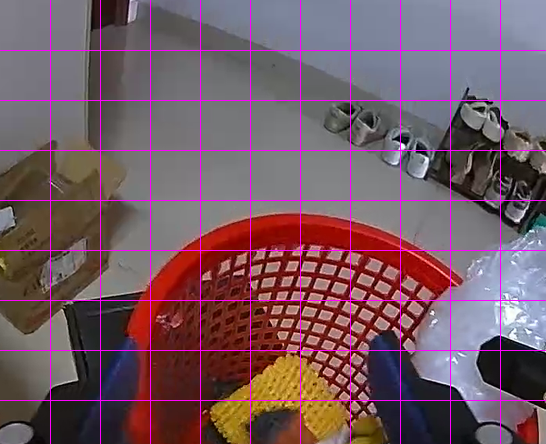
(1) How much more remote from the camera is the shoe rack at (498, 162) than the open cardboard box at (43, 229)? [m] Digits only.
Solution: 0.66
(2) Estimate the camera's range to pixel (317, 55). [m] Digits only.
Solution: 1.84
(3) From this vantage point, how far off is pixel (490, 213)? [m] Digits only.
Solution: 1.54
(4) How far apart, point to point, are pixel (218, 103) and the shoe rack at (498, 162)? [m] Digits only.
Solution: 0.98
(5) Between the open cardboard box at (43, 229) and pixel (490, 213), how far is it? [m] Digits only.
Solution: 1.38
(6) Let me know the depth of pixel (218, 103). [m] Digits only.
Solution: 1.65
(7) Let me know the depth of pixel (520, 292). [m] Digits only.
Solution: 0.17
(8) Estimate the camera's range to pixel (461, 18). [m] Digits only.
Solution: 1.48
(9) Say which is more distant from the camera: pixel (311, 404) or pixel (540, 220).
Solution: pixel (540, 220)
